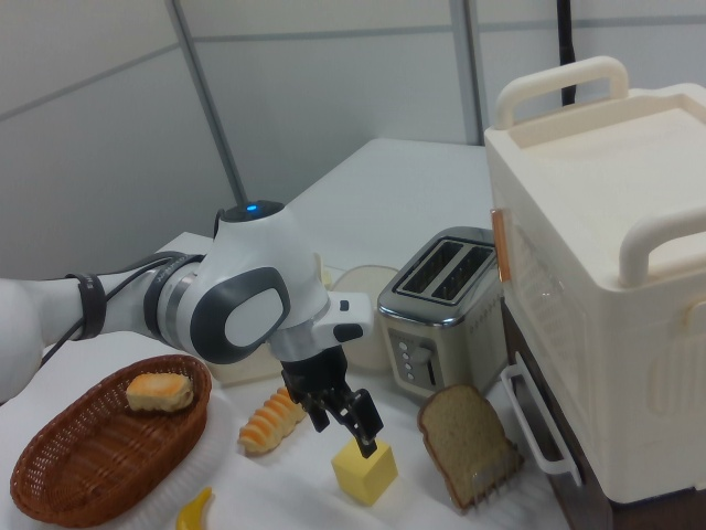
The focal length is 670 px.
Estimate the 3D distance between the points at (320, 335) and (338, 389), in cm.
8.7
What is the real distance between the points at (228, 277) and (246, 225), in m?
0.056
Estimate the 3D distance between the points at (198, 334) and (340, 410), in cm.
24.0
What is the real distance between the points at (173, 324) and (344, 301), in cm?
20.0
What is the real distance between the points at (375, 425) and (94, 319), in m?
0.341
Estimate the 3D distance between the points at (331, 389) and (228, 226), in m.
0.235
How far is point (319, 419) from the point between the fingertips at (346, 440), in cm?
4.8
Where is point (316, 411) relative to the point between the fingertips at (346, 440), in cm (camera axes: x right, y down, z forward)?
-4.1, -3.4, 1.5
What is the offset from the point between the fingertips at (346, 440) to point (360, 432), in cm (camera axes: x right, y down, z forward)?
1.7, -2.6, -6.6
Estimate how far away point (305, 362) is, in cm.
76.7
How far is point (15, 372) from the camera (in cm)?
51.5
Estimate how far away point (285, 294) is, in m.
0.702
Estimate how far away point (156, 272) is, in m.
0.711
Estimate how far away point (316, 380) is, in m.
0.774
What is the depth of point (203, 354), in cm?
65.6
